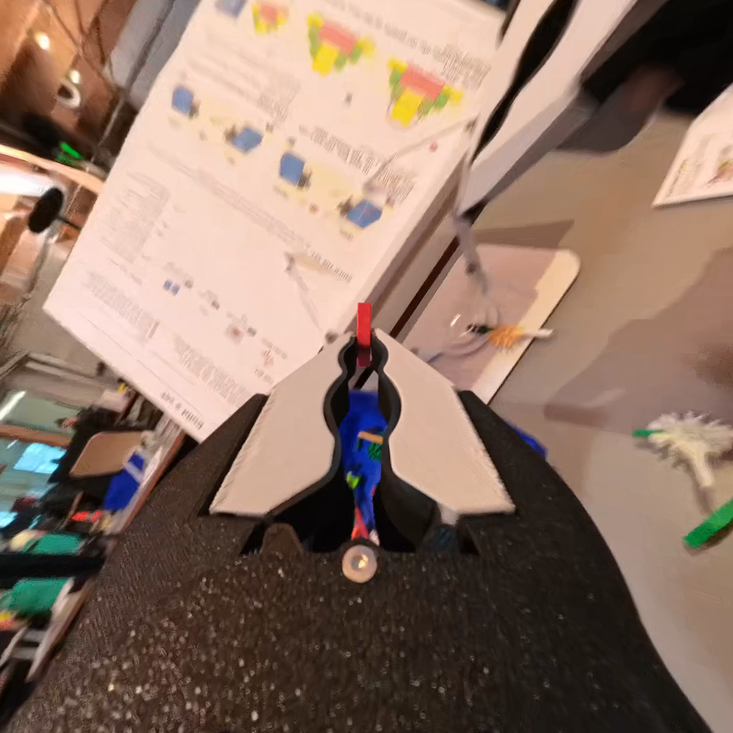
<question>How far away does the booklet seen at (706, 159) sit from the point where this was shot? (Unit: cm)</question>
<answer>26.6cm.</answer>
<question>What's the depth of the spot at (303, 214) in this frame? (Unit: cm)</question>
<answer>The camera is 27.1cm from the spot at (303, 214).</answer>
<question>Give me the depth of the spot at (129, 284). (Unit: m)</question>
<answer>The spot at (129, 284) sits about 0.304m away.</answer>
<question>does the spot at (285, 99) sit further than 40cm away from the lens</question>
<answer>no</answer>
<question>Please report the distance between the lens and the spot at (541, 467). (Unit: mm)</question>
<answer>It's roughly 72mm from the lens.</answer>
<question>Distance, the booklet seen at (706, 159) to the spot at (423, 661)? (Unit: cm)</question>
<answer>The distance is about 42.4cm.</answer>
